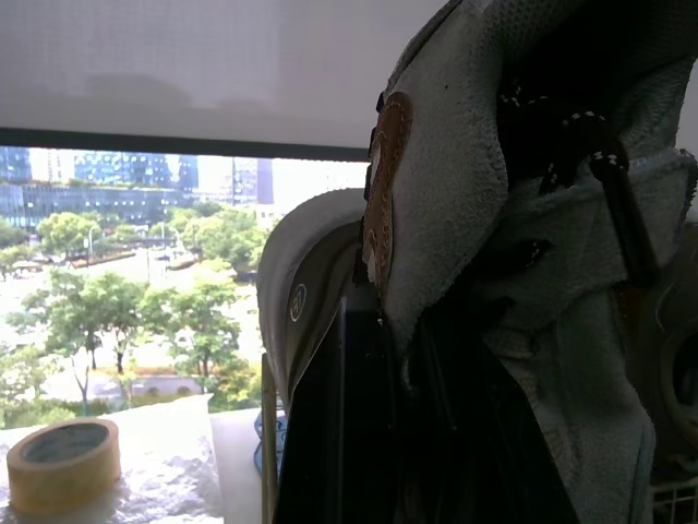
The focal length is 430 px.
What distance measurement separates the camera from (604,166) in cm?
6.6

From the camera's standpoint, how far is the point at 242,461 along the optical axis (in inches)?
19.86

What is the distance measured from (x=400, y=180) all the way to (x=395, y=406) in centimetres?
3.7

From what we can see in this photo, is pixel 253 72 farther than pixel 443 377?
Yes

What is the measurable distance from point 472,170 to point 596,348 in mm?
45

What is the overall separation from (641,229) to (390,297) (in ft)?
0.133

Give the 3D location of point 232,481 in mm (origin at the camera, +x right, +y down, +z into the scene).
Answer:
(-132, 246, 471)

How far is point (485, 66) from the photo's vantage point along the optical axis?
0.208 feet

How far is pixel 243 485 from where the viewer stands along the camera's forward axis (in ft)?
1.528

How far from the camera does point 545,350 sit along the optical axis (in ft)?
0.268

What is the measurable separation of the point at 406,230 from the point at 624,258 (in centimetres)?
3.5

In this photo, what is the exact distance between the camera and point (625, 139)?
7.5 centimetres

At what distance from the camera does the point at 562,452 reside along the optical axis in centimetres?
8.5

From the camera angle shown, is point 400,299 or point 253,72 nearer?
point 400,299

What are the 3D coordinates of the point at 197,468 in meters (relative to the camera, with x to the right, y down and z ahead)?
(-0.178, 0.241, 0.490)

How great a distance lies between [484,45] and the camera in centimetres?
6.2

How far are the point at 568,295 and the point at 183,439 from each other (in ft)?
1.928

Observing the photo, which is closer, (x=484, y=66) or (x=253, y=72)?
(x=484, y=66)

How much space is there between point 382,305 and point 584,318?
37 mm

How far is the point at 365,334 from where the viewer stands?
0.070 m

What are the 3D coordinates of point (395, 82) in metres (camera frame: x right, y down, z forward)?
(0.008, -0.035, 0.084)
